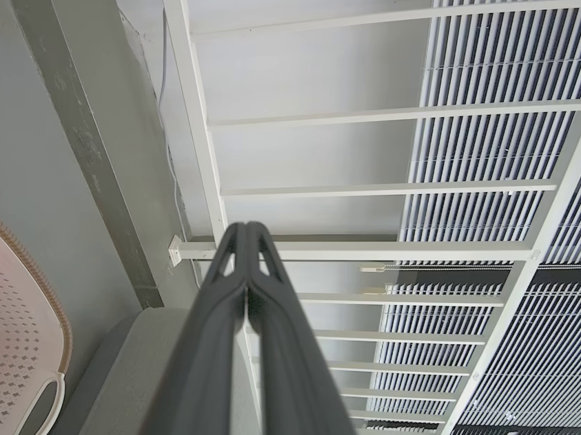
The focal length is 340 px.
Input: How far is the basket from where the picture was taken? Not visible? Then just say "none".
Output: It's 42.9 centimeters away.
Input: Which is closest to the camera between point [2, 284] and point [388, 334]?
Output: Point [2, 284], it seems.
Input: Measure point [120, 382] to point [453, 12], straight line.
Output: Just about 91.6 centimeters.
